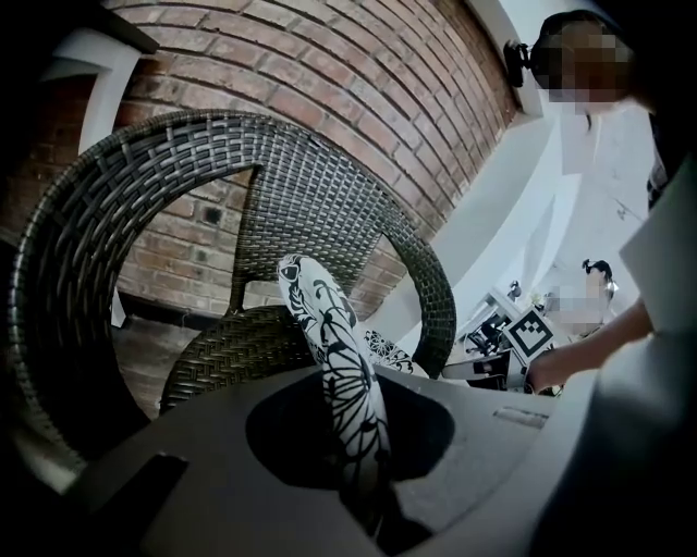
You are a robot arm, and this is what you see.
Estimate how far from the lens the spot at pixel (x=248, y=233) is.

about 21.1 centimetres

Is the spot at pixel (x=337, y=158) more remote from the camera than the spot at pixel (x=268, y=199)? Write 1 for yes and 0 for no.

1

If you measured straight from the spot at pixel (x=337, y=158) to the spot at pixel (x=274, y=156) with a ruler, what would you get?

about 12.2 centimetres

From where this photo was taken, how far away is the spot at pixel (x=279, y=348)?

about 23.6 centimetres

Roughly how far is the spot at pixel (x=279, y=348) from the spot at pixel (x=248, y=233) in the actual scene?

about 18.1 centimetres

